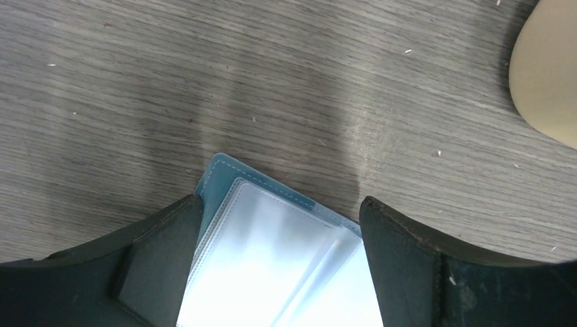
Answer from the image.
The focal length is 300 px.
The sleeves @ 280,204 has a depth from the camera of 0.156 metres.
